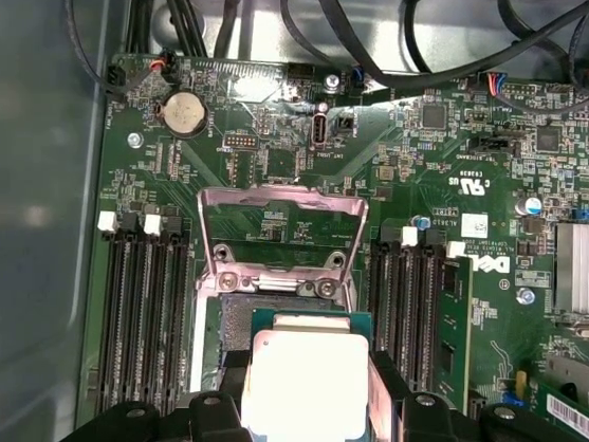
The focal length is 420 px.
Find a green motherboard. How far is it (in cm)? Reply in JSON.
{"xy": [447, 164], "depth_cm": 20.7}
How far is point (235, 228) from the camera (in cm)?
20.3
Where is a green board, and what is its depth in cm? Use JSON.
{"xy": [407, 155], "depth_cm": 20.7}
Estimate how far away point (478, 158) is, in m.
0.21
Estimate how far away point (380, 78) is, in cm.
19.0
